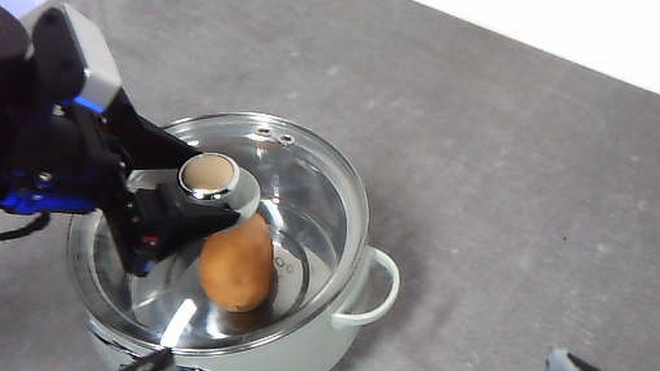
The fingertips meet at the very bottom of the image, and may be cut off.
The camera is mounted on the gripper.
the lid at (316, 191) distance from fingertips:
15.8in
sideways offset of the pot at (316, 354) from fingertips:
left: 1.5in
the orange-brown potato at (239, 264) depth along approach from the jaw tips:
13.2in
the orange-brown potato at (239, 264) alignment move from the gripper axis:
left: 4.0in, then down: 4.6in
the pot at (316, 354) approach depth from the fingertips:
11.6in
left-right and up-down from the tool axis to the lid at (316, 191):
left: 1.6in, then down: 2.8in
